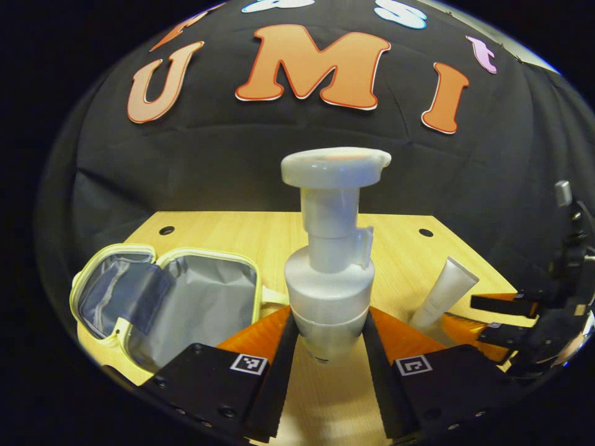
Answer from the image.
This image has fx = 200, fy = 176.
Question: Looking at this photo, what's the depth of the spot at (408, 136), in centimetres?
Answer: 50.2 centimetres from the camera.

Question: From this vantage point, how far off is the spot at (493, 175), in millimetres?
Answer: About 565 millimetres.

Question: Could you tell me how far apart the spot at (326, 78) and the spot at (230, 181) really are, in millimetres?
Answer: Close to 443 millimetres.

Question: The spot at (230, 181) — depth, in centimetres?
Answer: The spot at (230, 181) sits about 58.6 centimetres away.

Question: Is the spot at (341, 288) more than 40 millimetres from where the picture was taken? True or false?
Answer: true

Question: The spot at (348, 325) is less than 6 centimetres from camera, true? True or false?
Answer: false

